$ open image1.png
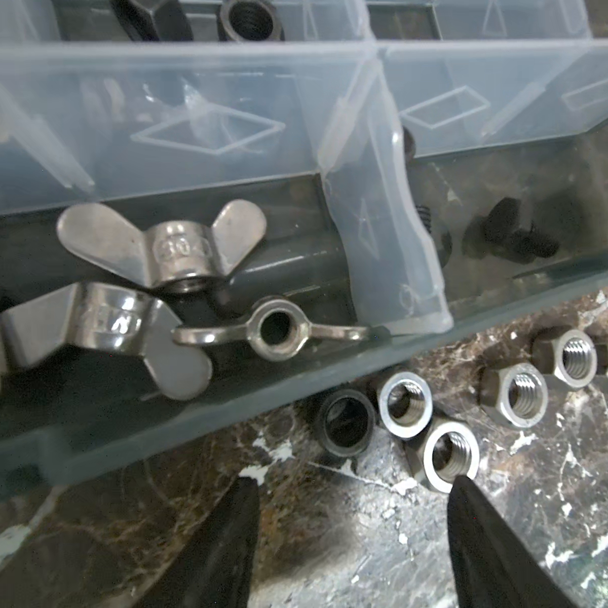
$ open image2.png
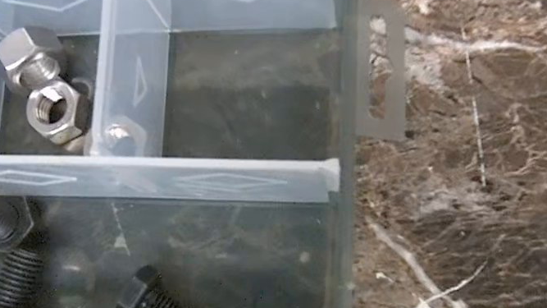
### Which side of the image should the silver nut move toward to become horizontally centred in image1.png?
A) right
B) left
B

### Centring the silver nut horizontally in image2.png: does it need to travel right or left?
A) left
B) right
B

